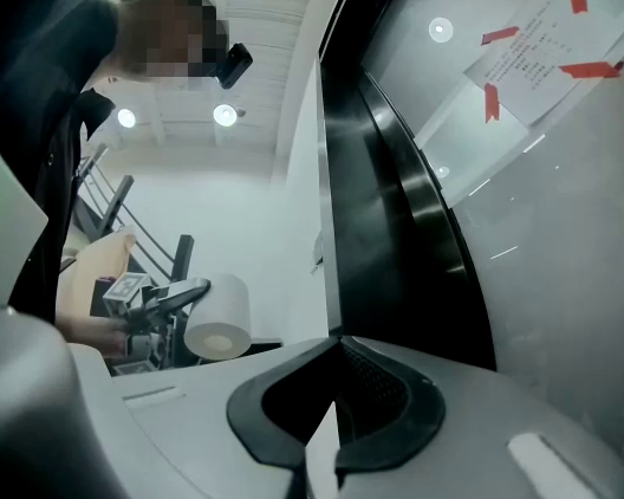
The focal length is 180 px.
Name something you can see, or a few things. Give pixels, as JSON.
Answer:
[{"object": "roll", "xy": [218, 316]}]

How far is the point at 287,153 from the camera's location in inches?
172.52

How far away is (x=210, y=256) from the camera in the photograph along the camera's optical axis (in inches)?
133.36

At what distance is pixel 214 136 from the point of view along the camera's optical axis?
4.52 metres

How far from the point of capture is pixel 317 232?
0.64 metres

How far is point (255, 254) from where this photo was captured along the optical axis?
139.34 inches

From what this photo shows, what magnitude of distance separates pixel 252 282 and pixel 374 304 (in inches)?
130.66

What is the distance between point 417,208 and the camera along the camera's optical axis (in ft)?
1.24

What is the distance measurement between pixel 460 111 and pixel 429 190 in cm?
19.8

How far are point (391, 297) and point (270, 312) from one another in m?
3.18

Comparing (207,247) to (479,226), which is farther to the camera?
(207,247)

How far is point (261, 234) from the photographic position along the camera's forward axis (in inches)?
146.55

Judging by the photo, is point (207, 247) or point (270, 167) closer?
point (207, 247)

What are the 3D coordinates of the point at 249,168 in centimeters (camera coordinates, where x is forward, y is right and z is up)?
(441.8, -165.8, 209.4)

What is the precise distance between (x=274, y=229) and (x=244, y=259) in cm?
88.2

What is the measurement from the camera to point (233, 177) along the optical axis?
13.832 feet

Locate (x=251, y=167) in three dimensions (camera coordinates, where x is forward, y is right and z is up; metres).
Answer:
(4.443, -1.638, 2.139)

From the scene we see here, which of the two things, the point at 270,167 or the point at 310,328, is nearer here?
the point at 310,328
